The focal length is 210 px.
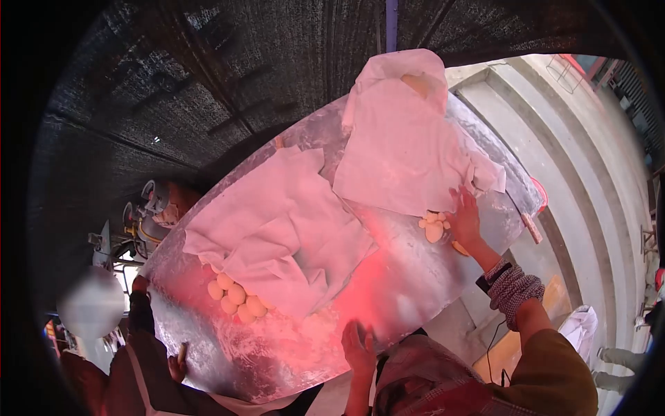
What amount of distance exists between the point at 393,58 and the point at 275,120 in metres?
0.825

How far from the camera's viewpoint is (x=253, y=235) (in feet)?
1.985

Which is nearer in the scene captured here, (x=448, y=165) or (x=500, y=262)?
(x=500, y=262)

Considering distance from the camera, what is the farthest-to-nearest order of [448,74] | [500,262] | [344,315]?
[448,74]
[344,315]
[500,262]

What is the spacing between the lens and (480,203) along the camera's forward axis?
58.6 centimetres

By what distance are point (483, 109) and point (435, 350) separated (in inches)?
59.20

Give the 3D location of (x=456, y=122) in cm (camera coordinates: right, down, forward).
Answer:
(37.9, -35.5, 64.0)

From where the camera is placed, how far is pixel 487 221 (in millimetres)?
567

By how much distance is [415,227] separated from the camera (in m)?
0.586

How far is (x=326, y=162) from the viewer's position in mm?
669

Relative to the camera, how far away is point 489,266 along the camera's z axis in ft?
1.310

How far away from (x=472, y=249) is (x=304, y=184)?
509 millimetres

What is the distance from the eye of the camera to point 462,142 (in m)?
0.624

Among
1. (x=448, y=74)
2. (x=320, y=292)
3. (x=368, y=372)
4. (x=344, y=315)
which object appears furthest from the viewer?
(x=448, y=74)

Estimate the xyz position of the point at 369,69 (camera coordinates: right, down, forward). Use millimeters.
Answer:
(59, -495, 565)

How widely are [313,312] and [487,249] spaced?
490mm

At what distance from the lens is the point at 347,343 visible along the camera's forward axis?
1.531ft

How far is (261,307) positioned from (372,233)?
0.422m

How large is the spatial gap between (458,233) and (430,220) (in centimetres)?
12.3

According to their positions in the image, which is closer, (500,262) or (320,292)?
(500,262)

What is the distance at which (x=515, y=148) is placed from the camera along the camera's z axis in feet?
3.440

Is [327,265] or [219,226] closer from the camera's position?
[327,265]

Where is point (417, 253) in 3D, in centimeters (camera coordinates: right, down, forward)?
(18.7, 9.3, 57.2)
